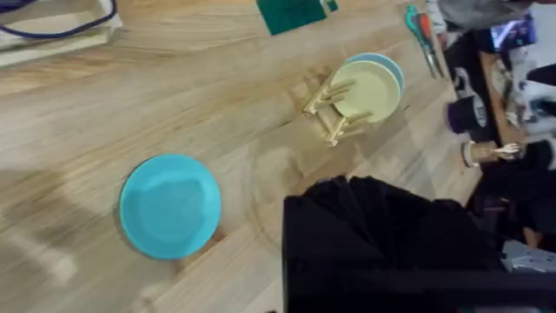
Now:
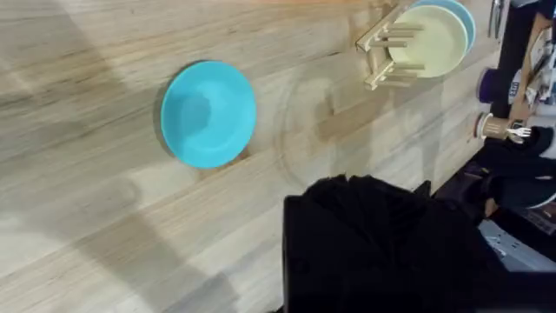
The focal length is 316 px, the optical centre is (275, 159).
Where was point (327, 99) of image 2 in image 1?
[292, 165]
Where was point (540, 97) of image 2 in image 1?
[524, 118]
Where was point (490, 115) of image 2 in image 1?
[472, 142]
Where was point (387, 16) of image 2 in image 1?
[324, 82]
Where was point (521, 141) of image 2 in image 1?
[512, 156]
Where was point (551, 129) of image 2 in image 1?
[547, 142]
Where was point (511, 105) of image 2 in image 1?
[494, 131]
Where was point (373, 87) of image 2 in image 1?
[333, 143]
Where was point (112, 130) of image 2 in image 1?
[73, 240]
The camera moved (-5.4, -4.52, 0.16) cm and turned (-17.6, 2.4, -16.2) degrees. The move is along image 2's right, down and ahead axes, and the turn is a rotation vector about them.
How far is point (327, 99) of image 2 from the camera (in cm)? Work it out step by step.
Match in image 1: (292, 165)
Lens distortion: small
With the camera's turn undone = (292, 165) rotated by (17.6, -2.4, 16.2) degrees = (291, 70)
Parallax in x = 291 - 327 = -36 px
Pixels from centre = 291 - 275 = 16 px
Depth = (focal length * move right - pixels from centre * move ahead) / parallax = (316 * (-5.4) - 16 * 0.16) / (-36) = (-1706.4 - 2.56) / (-36) = -1708.96 / (-36) = 47.5 cm
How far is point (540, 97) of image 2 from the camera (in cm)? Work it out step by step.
Match in image 1: (524, 118)
Lens distortion: small
With the camera's turn undone = (524, 118) rotated by (17.6, -2.4, 16.2) degrees = (531, 91)
Parallax in x = 531 - 540 = -9 px, too small to triangulate
Depth ~ 190.9 cm
